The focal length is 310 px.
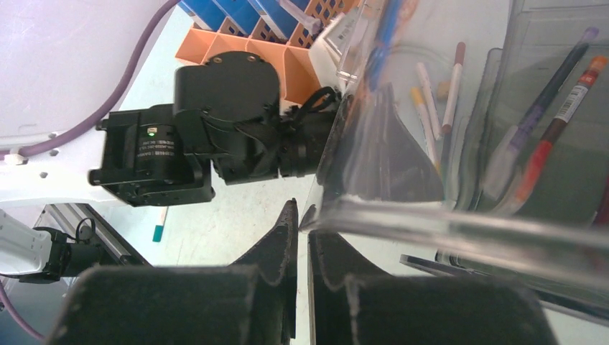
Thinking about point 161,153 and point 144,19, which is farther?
point 144,19

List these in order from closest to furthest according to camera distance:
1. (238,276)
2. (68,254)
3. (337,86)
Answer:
1. (238,276)
2. (337,86)
3. (68,254)

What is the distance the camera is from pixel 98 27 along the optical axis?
0.748 meters

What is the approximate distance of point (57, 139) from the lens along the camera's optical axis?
23.6 centimetres

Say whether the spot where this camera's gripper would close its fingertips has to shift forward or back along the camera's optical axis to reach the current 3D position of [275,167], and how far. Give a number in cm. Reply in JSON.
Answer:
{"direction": "forward", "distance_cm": 10.8}

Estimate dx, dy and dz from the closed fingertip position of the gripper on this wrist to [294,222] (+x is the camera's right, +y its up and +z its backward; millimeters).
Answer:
(-3, -1, 36)

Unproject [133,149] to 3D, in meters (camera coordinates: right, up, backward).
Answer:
(-0.129, 0.017, -0.228)

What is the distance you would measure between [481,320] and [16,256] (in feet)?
1.917

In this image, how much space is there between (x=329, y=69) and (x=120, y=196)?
0.202 metres

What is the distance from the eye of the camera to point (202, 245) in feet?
1.693

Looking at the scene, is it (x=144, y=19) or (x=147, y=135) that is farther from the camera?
(x=144, y=19)

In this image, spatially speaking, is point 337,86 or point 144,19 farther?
point 144,19

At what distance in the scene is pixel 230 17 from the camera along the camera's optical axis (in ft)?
1.619

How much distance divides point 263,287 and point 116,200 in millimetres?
258

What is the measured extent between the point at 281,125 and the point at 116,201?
0.149 metres

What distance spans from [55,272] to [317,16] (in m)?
0.608

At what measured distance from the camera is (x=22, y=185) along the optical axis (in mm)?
229

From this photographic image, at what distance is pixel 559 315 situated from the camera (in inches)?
11.39

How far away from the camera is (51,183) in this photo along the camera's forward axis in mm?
230

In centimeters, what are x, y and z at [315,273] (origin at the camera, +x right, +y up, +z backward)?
(0.2, -2.2, -6.8)

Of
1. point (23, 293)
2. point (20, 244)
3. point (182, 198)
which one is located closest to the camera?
point (182, 198)

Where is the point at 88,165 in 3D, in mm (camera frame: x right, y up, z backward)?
(-163, 5, -229)

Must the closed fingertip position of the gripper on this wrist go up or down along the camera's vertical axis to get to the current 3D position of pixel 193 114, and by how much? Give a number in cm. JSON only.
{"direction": "up", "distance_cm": 5.3}

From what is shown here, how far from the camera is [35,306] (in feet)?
2.202

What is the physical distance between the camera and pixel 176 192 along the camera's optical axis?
0.799 ft

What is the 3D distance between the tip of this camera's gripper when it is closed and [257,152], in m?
0.091
